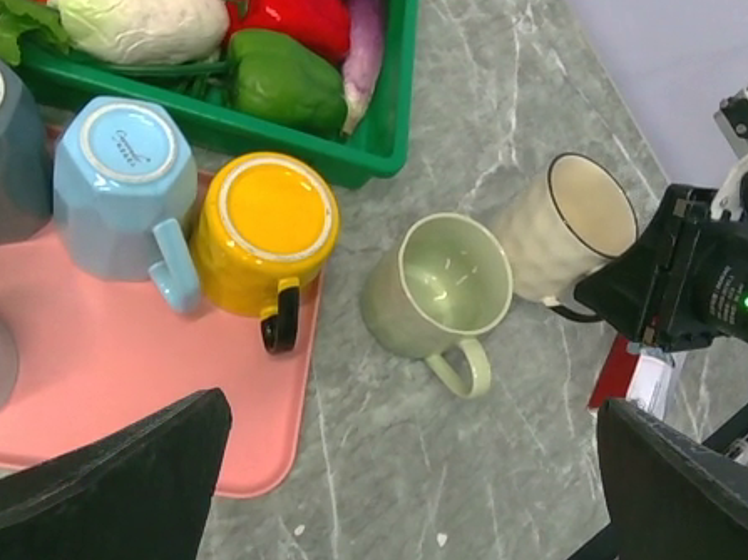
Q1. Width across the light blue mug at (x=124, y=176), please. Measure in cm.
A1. About 7.7 cm

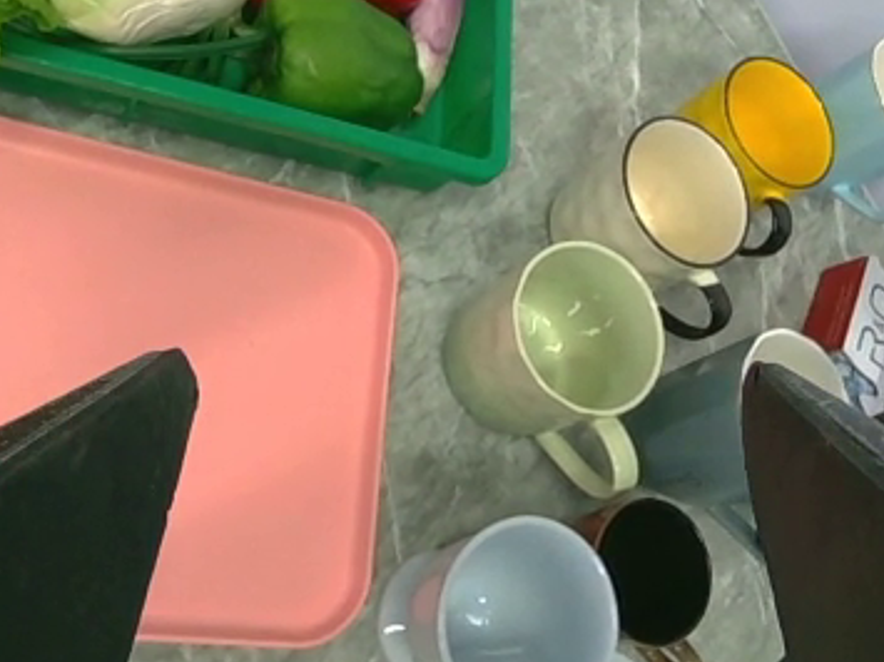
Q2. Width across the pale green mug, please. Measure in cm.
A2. About 9.5 cm

